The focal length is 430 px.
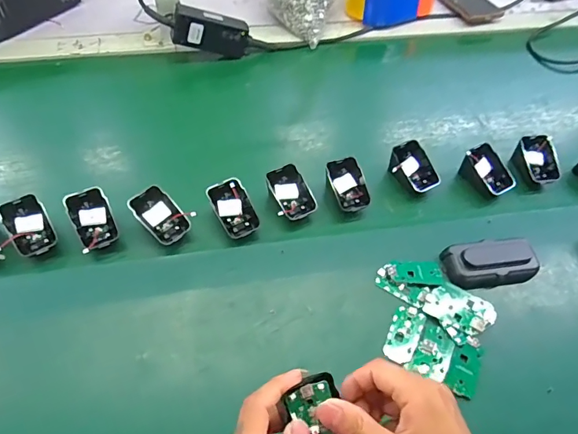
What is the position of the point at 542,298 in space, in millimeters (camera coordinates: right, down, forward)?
(294, 96, 497)

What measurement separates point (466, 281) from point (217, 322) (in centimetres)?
28.3

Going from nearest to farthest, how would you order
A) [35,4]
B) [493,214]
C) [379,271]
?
[379,271]
[493,214]
[35,4]

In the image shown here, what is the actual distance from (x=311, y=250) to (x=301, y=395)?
232 mm

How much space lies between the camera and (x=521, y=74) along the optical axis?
0.764 meters

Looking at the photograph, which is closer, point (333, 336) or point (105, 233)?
point (333, 336)

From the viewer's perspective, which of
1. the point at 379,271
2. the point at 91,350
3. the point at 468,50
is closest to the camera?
the point at 91,350

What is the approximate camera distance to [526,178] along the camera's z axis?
1.982 ft

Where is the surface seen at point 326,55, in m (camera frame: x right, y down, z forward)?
(0.069, -0.294, 0.821)

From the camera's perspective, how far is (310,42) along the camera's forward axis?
763 mm

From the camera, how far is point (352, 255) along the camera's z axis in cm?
50.6

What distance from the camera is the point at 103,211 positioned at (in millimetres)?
504

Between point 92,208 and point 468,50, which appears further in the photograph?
point 468,50

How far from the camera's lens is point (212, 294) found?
1.528ft

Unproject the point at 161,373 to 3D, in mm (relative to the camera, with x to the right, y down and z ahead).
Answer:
(-128, 158, 417)

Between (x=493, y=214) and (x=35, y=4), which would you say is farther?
(x=35, y=4)

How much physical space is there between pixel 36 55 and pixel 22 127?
0.229 metres

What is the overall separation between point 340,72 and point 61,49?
48.8 cm

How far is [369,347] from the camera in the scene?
17.54 inches

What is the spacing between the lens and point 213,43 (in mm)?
698

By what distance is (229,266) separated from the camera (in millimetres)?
493

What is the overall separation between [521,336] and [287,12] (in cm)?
61.1

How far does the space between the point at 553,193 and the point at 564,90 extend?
0.235 m
